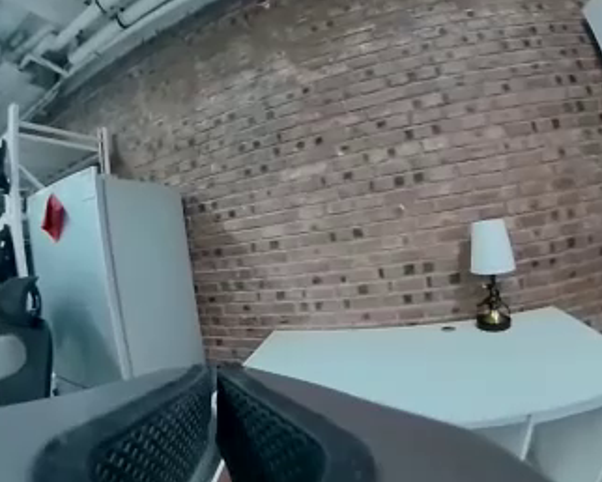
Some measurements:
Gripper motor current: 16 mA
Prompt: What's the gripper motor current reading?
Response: The gripper motor current is 16 mA.

Prompt: Which object lies further away from the lens, the point at [174, 127] or the point at [73, 363]? Answer in JSON.
Response: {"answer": "point at [174, 127]"}

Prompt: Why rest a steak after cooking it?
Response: So it keeps its juices

Prompt: Is the camera more than 100 centimetres away from the desk seen at [440, 372]? Answer in JSON.
Response: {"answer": false}

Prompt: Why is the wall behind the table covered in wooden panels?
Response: It isn't, it's brick.

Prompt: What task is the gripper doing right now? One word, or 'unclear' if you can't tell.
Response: Unclear

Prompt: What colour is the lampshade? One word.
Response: White

